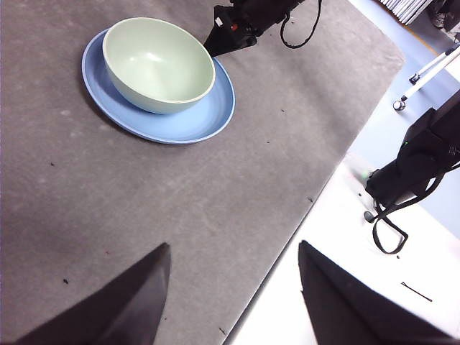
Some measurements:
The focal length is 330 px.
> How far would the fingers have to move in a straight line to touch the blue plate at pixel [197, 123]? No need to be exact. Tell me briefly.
Something like 35 cm.
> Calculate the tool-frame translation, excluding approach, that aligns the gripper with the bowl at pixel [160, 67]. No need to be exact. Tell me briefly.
Move 11 cm to the left and 5 cm up.
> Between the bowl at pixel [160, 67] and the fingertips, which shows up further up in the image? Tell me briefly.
The bowl at pixel [160, 67] is further up in the image.
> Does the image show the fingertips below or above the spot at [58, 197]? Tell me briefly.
The fingertips appear below the spot at [58, 197] in the image.
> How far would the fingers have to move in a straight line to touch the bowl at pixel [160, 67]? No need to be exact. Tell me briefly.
Something like 40 cm.
